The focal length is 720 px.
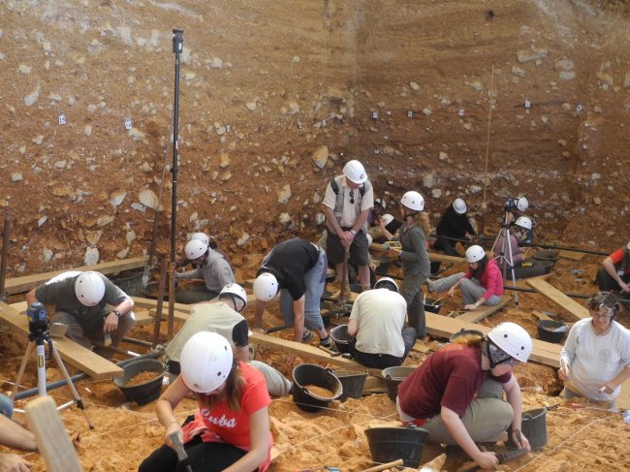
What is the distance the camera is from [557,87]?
11.8 meters

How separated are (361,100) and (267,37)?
2.56m

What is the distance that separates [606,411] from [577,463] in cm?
143

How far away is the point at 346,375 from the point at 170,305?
1858 mm

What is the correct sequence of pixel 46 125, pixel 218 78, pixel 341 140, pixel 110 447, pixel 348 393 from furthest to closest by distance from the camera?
1. pixel 341 140
2. pixel 218 78
3. pixel 46 125
4. pixel 348 393
5. pixel 110 447

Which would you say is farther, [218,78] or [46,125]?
[218,78]

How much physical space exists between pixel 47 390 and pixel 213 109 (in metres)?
5.78

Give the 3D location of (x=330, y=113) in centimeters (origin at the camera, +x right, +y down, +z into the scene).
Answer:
(29, -218, 1280)

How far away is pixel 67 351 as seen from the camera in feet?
20.8

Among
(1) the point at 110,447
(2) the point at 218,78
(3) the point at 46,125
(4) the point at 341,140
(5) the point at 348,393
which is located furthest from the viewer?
(4) the point at 341,140

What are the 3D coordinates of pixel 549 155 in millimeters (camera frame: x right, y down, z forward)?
(3949, -1357, 12102)

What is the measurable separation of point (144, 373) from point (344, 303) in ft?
9.76

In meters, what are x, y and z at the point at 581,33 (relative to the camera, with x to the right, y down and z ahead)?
(4.29, -3.27, 11.56)

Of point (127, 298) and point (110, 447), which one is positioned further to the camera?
point (127, 298)

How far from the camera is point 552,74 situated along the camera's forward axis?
38.4 feet

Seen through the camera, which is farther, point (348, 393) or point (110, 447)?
point (348, 393)

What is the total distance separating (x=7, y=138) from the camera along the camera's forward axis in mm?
8305

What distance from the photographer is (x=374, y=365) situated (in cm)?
674

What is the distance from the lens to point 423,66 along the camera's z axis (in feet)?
41.3

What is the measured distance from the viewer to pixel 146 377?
6.34m

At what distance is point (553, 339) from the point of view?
8375 millimetres

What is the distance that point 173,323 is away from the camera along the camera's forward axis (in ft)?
23.0

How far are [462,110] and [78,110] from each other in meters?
6.57
